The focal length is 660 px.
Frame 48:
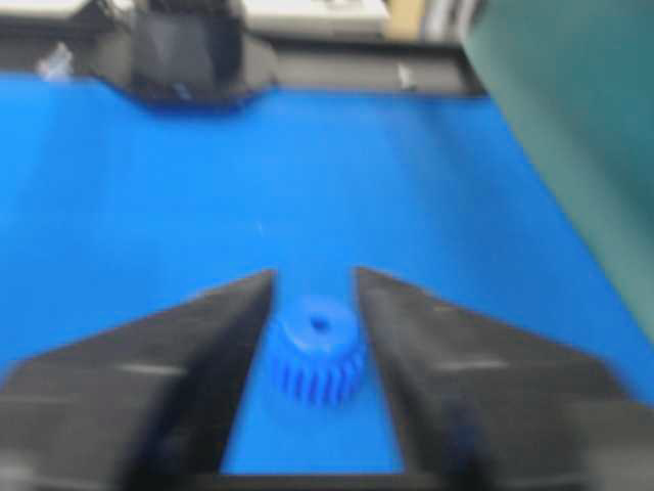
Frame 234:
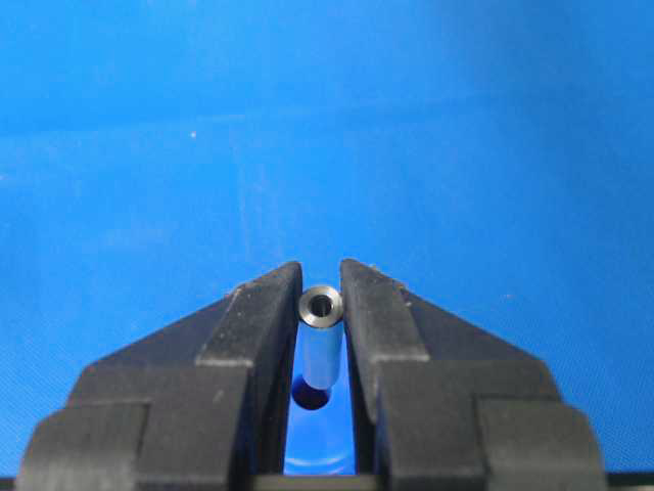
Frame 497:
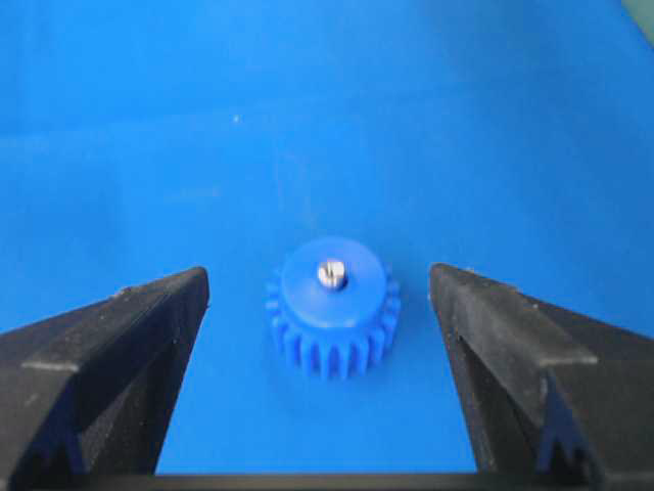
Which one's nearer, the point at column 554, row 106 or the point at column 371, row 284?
the point at column 371, row 284
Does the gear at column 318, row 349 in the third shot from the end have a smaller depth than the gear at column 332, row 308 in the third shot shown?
no
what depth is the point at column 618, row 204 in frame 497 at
38.0cm
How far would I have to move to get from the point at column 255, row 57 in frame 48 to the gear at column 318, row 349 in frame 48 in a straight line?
47.9cm
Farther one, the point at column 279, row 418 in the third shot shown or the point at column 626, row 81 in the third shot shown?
the point at column 626, row 81 in the third shot shown
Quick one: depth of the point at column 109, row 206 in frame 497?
38.1cm
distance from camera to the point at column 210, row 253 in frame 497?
36.3cm
